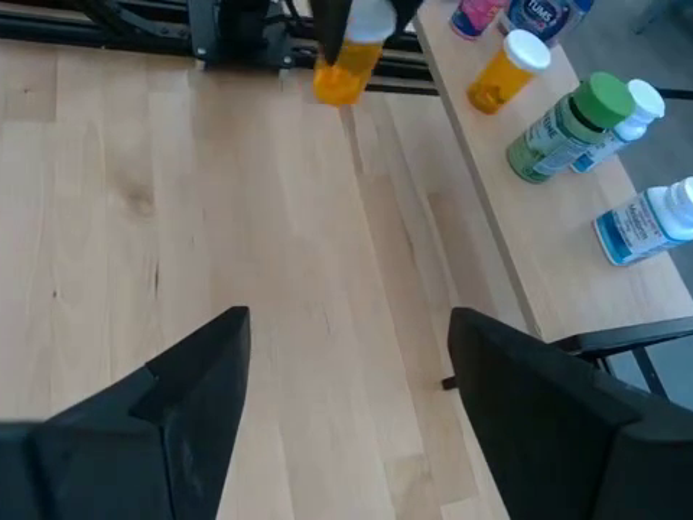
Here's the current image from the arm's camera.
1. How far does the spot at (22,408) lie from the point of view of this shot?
I'd estimate 340mm.
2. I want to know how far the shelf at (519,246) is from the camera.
Roughly 417mm from the viewpoint.
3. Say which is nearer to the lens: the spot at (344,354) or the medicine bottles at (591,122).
Closer: the medicine bottles at (591,122)
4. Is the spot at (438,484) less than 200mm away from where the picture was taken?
No
